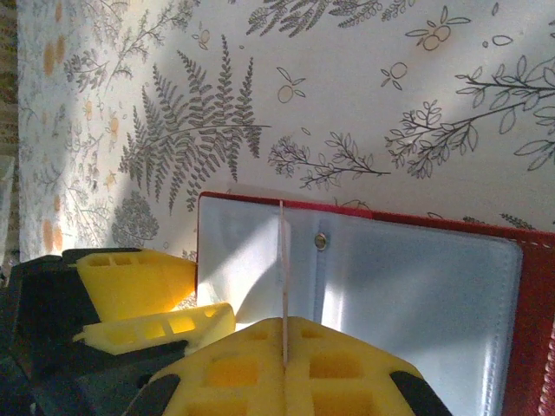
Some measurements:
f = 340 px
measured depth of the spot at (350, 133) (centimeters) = 13
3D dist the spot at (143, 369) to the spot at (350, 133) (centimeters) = 11
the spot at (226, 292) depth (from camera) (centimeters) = 17
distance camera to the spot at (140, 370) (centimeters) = 11
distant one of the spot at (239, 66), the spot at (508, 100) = spot at (239, 66)
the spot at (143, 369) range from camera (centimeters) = 11
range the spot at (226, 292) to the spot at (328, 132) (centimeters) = 9
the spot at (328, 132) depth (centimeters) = 14
